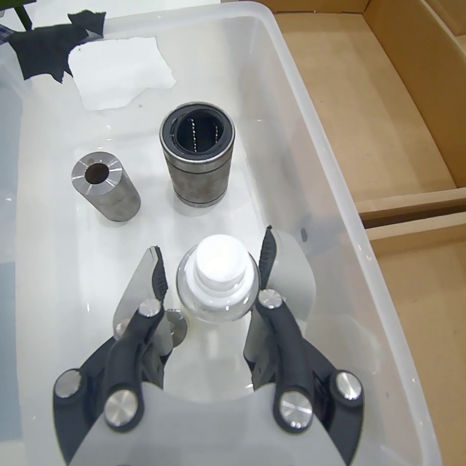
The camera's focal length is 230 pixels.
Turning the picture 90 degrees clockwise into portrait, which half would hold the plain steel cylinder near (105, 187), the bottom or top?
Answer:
top
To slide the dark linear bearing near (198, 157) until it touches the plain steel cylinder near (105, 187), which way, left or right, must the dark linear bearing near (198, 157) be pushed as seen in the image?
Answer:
left
